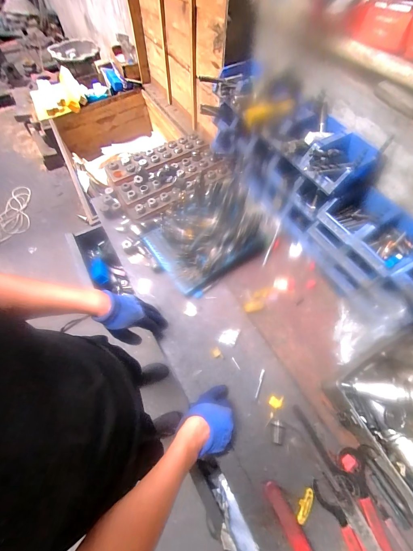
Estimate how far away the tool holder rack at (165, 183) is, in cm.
81.3
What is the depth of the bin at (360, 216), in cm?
58.8
